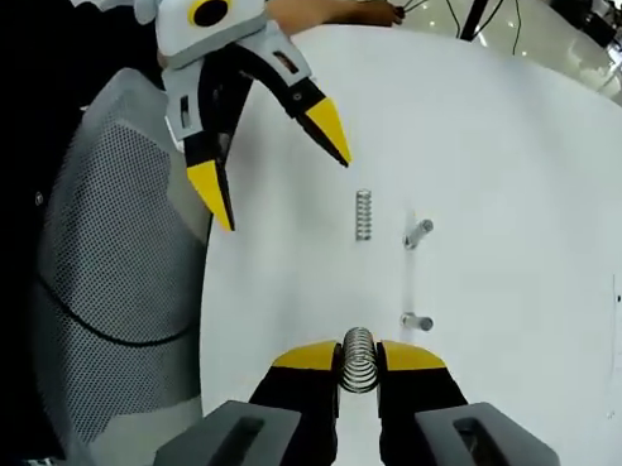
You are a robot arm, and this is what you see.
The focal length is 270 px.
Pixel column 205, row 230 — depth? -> 31.3 cm
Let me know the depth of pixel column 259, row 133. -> 32.3 cm
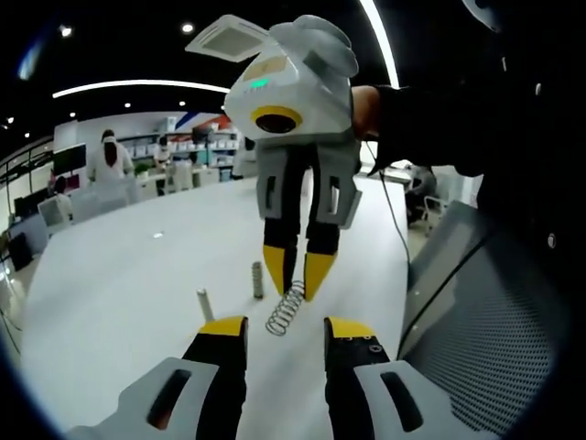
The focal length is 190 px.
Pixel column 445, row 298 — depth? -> 17.0 cm
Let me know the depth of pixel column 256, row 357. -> 17.1 cm
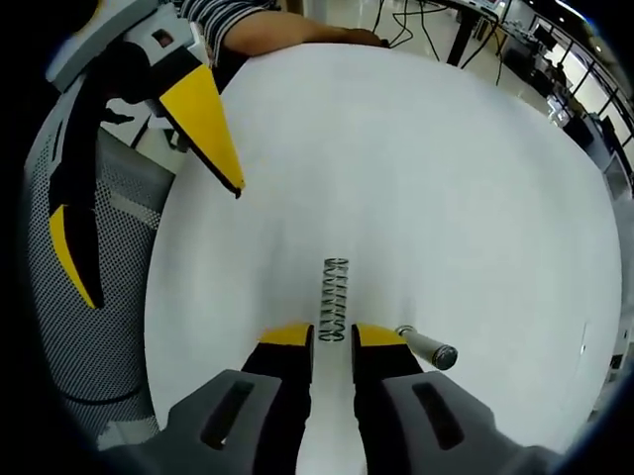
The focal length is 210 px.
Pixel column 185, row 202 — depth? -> 15.8 cm
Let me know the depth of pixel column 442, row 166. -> 15.9 cm
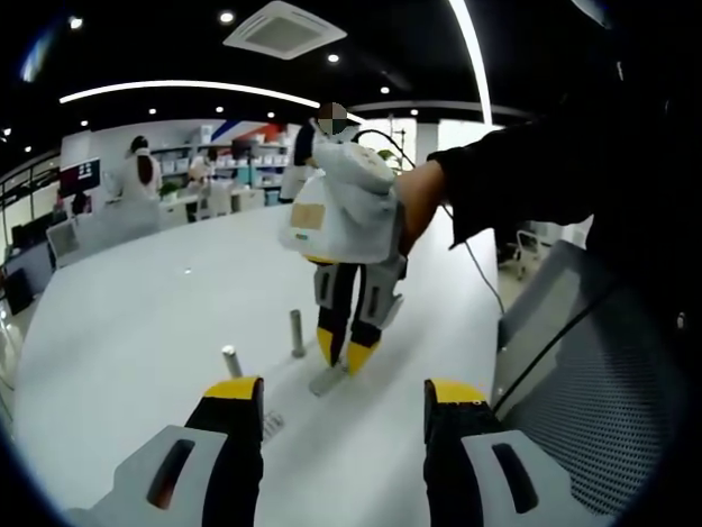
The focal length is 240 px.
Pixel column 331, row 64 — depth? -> 288.0 cm
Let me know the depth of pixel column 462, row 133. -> 402.1 cm
